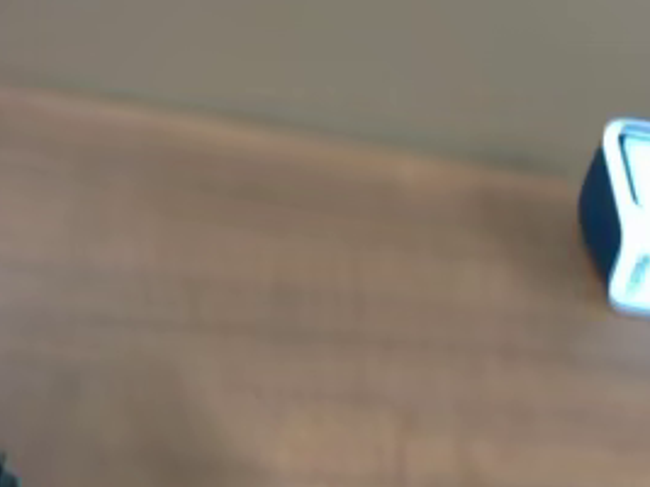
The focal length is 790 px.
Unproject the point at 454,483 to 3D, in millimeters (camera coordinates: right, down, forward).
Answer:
(65, 120, 395)

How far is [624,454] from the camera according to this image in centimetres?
42.5

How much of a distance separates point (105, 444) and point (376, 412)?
0.135 m

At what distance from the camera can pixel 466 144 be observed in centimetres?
67.6

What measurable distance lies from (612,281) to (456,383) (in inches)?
5.98

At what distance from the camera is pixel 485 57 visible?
62.6 cm

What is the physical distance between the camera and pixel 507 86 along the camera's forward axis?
0.640m

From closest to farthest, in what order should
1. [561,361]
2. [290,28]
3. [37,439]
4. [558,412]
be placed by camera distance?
[37,439] < [558,412] < [561,361] < [290,28]

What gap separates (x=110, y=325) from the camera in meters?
0.447

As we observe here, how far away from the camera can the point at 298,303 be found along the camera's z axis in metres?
0.484

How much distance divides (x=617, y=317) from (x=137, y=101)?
0.400 meters

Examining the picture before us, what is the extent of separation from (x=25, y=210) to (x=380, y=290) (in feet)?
0.746

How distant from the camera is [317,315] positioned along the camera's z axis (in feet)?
1.570

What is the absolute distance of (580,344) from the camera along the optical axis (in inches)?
19.34

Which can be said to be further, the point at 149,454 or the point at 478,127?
the point at 478,127

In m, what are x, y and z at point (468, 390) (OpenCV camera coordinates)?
(0.082, 0.084, 0.446)

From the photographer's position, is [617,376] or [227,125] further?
[227,125]

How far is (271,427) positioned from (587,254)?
289 millimetres

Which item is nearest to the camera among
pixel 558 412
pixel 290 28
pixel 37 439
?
pixel 37 439

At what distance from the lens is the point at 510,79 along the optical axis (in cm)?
63.7

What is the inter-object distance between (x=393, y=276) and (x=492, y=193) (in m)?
0.149

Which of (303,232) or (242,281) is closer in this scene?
(242,281)

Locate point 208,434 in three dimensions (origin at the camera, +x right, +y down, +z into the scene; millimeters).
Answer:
(-56, 93, 398)
